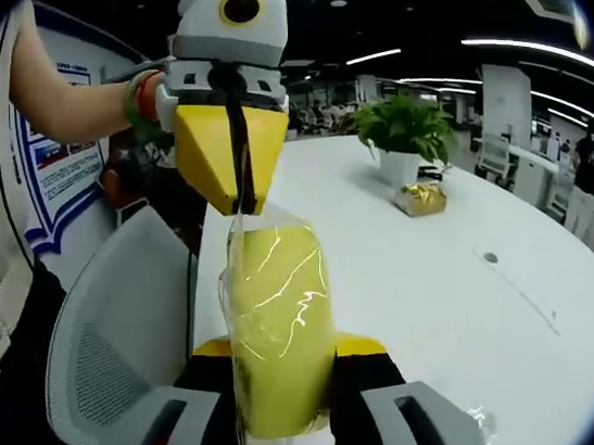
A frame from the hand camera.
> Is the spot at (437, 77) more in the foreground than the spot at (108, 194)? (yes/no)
No.
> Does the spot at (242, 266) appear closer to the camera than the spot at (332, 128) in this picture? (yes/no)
Yes.
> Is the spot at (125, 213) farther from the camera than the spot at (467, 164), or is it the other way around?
That's the spot at (467, 164).
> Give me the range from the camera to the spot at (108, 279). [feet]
0.8 feet, roughly.
